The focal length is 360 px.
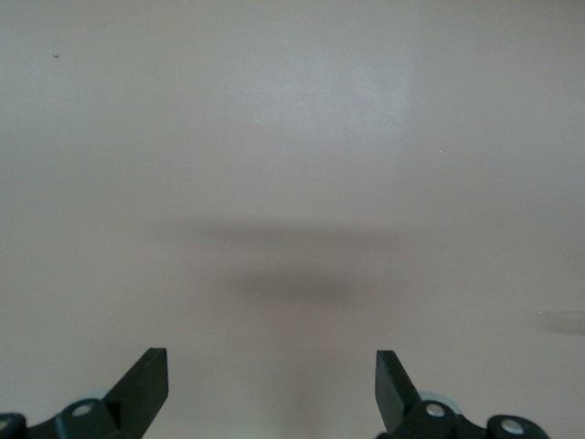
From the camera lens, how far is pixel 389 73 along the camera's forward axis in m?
0.50

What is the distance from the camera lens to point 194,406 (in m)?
0.61

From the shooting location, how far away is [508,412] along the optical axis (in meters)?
0.59

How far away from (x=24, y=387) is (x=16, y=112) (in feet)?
1.51

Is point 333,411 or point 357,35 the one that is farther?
point 333,411

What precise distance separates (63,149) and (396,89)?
19.81 inches

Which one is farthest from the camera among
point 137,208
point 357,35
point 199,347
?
point 199,347

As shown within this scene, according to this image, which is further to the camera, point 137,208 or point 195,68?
point 137,208

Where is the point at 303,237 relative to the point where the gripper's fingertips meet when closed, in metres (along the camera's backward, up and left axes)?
(-0.381, 0.041, -0.022)

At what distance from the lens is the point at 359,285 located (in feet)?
1.83

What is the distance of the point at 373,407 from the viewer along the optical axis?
1.954ft

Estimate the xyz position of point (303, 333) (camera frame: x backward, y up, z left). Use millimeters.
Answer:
(-574, -178, -14)

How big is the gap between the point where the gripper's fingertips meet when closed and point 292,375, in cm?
46.6

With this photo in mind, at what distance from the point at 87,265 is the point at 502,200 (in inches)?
25.71

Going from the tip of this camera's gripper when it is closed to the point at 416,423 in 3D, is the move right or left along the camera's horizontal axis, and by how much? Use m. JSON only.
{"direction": "right", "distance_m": 0.045}

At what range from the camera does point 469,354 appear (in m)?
0.57

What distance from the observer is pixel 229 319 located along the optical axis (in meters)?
0.57

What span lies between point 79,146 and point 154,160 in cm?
11.7

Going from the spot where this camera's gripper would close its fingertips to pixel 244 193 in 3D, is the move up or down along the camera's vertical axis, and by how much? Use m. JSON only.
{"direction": "up", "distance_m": 0.108}

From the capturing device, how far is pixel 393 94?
503 millimetres

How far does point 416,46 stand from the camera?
48.9 cm

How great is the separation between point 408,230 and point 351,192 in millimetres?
104

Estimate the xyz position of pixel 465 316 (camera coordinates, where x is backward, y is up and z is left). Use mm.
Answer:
(-560, -148, -271)

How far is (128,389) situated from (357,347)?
507 mm

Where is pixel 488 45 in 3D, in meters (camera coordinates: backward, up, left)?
(-0.486, 0.247, -0.267)

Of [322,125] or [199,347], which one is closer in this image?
[322,125]

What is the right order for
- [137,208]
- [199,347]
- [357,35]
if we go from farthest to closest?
[199,347]
[137,208]
[357,35]
